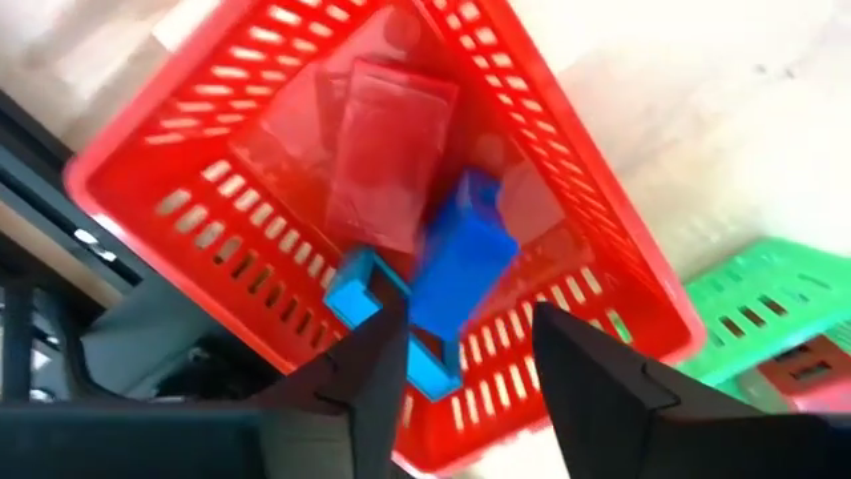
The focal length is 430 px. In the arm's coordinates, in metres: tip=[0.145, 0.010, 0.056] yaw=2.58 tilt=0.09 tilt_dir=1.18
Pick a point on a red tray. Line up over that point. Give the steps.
Red tray: pixel (214, 188)
Where the gripper would land: (463, 285)
Error right in the picture ~ -0.083 m
Error up in the picture ~ 0.020 m
Picture right, in the arm's axes = (cos(yaw), sin(yaw)) = (cos(2.58), sin(2.58)) = (-0.846, 0.533)
Picture up, in the arm's axes = (-sin(yaw), cos(yaw)) = (-0.533, -0.846)
Move = error right * picture right + error up * picture up = -0.083 * (-0.846, 0.533) + 0.020 * (-0.533, -0.846) = (0.060, -0.061) m
Goal = tip + move = (0.145, 0.010) + (0.060, -0.061) = (0.205, -0.051) m
Distance to move = sqrt(0.060**2 + (-0.061)**2) = 0.086 m
Already lined up (within 0.02 m)? 0.086 >= 0.02, so no
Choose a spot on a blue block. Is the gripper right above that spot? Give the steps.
Blue block: pixel (459, 268)
Where the gripper would land: (463, 285)
Error right in the picture ~ -0.001 m
Error up in the picture ~ 0.005 m
Picture right, in the arm's axes = (cos(yaw), sin(yaw)) = (cos(2.58), sin(2.58)) = (-0.846, 0.533)
Picture up, in the arm's axes = (-sin(yaw), cos(yaw)) = (-0.533, -0.846)
Move = error right * picture right + error up * picture up = -0.001 * (-0.846, 0.533) + 0.005 * (-0.533, -0.846) = (-0.002, -0.005) m
Goal = tip + move = (0.145, 0.010) + (-0.002, -0.005) = (0.143, 0.005) m
Distance to move = sqrt((-0.002)**2 + (-0.005)**2) = 0.005 m
Lined up (within 0.02 m)? 0.005 < 0.02, so yes
